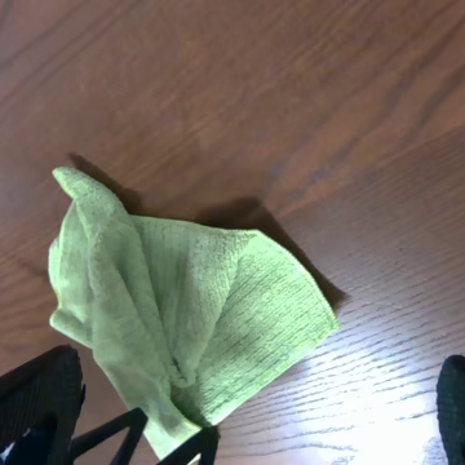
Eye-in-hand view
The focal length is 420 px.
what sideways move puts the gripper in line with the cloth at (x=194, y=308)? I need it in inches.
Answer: Left 1.9 in.
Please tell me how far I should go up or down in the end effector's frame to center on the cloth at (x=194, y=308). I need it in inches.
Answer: Down 4.3 in.
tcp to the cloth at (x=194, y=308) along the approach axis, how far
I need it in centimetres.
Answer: 18.6 cm.
